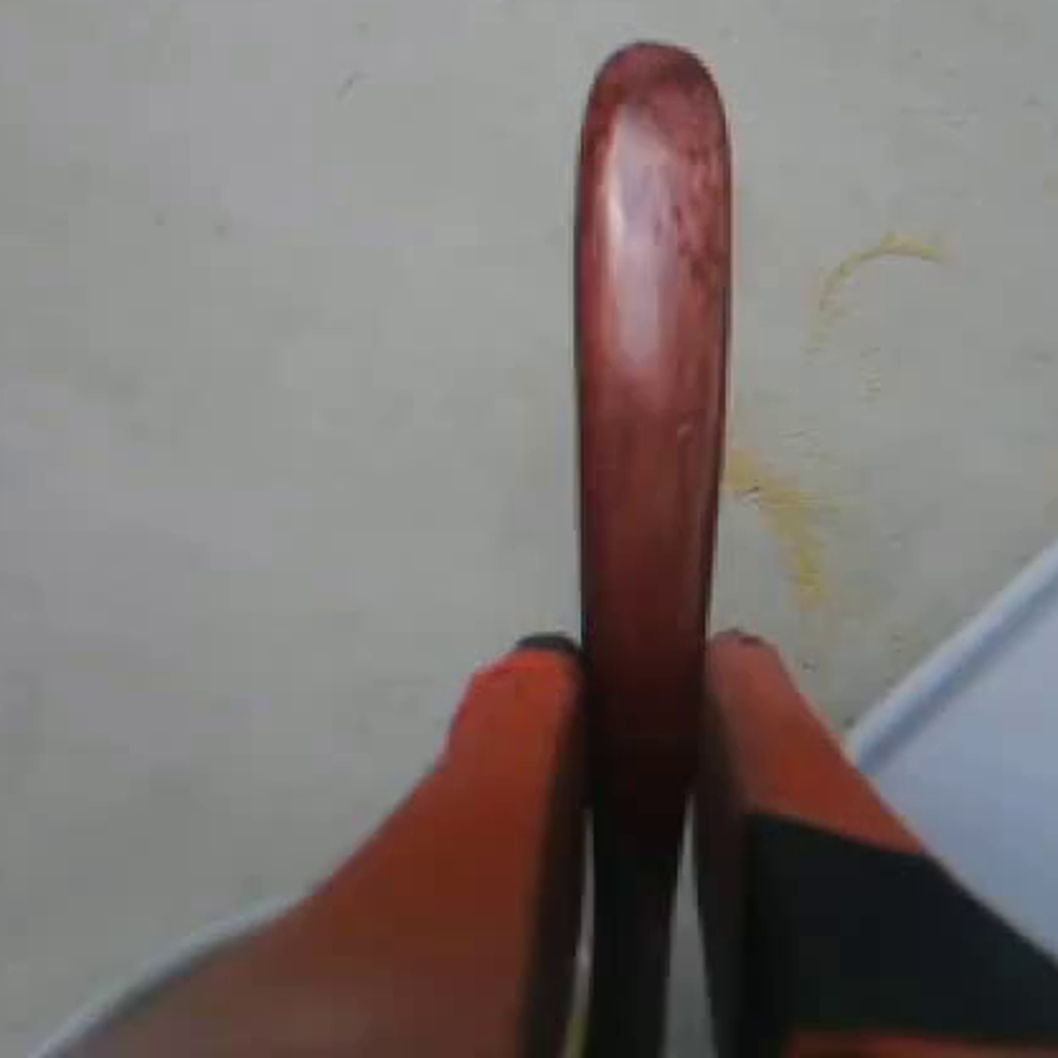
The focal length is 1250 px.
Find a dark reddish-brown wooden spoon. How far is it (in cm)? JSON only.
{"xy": [655, 181], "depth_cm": 9.3}
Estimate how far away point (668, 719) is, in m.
0.108
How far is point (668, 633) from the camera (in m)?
0.104
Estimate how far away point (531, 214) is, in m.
0.303
